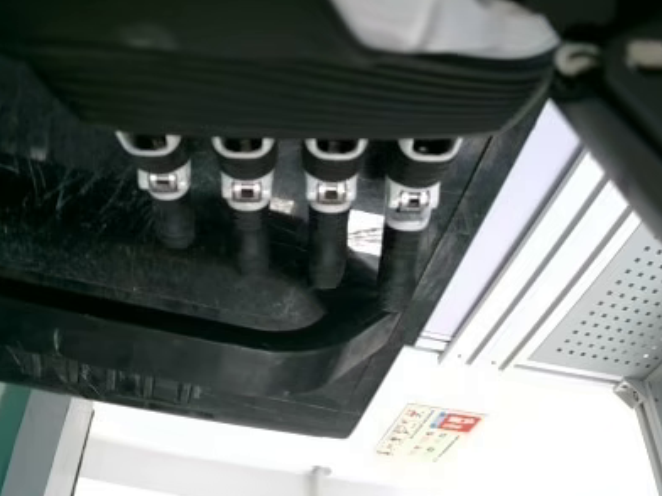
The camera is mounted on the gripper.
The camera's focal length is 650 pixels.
**Question:** What's the z-distance of pixel 14,124 from the camera (centimetres)?
**Answer:** 17.8 cm

**Question:** How far apart, point to point, are pixel 53,206 and the handle near 129,328 (centimetres)?
**Answer:** 5.1 cm

**Question:** distance from pixel 14,161 to pixel 176,299 (centimetres)?
**Answer:** 7.2 cm

